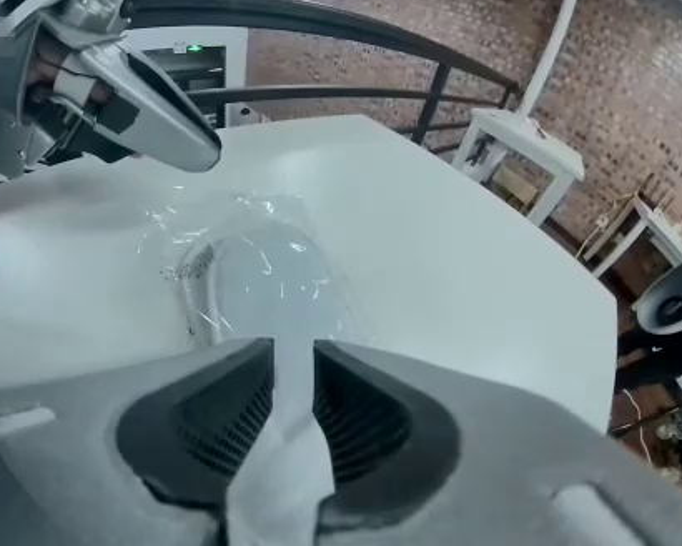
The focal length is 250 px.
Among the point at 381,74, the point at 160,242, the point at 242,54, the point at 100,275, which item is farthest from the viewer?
the point at 242,54

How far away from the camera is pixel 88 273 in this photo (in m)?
0.140

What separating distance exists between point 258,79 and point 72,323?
18.432ft

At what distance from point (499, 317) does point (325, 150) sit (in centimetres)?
30.8

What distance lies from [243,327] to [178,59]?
560.1cm

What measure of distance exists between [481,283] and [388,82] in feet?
10.501

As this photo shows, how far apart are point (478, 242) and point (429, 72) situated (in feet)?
9.442

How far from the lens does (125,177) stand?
8.16 inches

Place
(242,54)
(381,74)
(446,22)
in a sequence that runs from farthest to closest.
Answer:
(242,54), (381,74), (446,22)

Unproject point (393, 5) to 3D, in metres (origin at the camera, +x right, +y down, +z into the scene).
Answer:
(0.759, -2.918, 1.874)

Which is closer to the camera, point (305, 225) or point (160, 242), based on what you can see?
point (160, 242)

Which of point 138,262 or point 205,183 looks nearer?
point 138,262

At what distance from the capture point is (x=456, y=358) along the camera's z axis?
0.198m

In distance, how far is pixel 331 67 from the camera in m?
2.813

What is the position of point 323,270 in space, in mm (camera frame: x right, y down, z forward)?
(-15, -2, 216)

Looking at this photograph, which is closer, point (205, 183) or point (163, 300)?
point (163, 300)

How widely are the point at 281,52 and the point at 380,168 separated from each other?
15.415 feet

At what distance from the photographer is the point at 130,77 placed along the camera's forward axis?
0.078 meters

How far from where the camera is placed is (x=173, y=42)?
8.688 ft

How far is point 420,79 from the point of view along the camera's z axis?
2243mm

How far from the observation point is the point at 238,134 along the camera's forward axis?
32.1cm

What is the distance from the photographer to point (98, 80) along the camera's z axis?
64 mm

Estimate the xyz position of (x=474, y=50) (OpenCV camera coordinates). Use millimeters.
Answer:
(1415, -2014, 1746)
